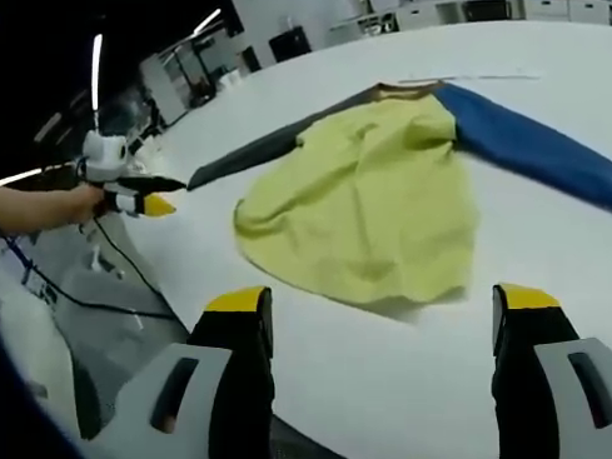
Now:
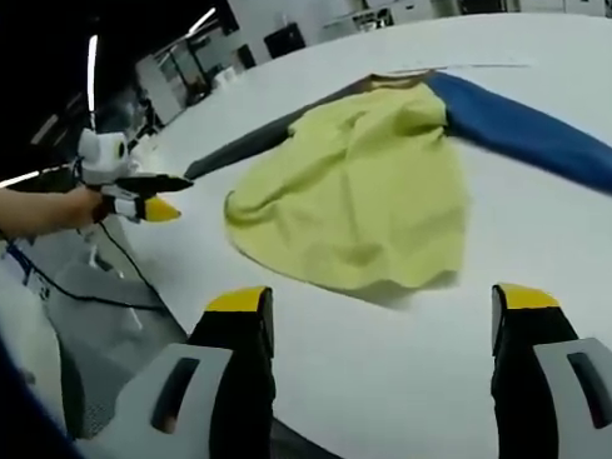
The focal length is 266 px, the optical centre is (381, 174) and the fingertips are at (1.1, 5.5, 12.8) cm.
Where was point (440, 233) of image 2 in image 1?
[448, 247]
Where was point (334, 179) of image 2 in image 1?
[345, 192]
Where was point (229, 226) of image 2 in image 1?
[239, 237]
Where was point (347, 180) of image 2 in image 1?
[357, 194]
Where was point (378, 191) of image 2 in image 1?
[389, 206]
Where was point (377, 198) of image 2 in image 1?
[388, 213]
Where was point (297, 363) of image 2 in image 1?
[301, 368]
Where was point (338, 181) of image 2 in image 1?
[349, 195]
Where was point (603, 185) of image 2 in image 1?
[608, 203]
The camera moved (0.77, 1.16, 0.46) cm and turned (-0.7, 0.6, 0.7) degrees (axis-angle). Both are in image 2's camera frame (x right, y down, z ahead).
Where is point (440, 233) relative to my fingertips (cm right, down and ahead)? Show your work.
In image 1: (448, 247)
Lens distortion: too large to triangulate
Depth by eye ≈ 20.7 cm
Right of the camera ≈ 4.7 cm
Down from the camera ≈ 4.7 cm
From the fingertips = (right, down, depth) - fingertips = (4.7, 4.7, 20.7) - (1.1, 5.5, 12.8) = (3.6, -0.8, 7.9) cm
Would closing now pinch that exact spot? no
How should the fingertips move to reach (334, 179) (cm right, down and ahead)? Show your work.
In image 1: (345, 192)
Lens distortion: small
With the camera's turn undone = (345, 192) rotated by (0.7, -0.6, -0.7) degrees = (342, 189)
Parallax in y = 189 - 179 = 10 px
Pixels from centre = 189 - 174 = 15 px
Depth = (focal length · move down - pixels from centre · move ahead) / parallax = (266 · 1.16 - 15 · 0.46) / 10 = (308.56 - 6.9) / 10 = 301.66 / 10 = 30.2 cm
Right of the camera = (x - centre x) · depth / focal length = (334 - 381) · 30.2 / 266 = -5.3 cm
Down from the camera = (y - centre y) · depth / focal length = (179 - 174) · 30.2 / 266 = 0.6 cm
From the fingertips = (right, down, depth) - fingertips = (-5.3, 0.6, 30.2) - (1.1, 5.5, 12.8) = (-6.4, -4.9, 17.4) cm
Would closing now pinch that exact spot? no
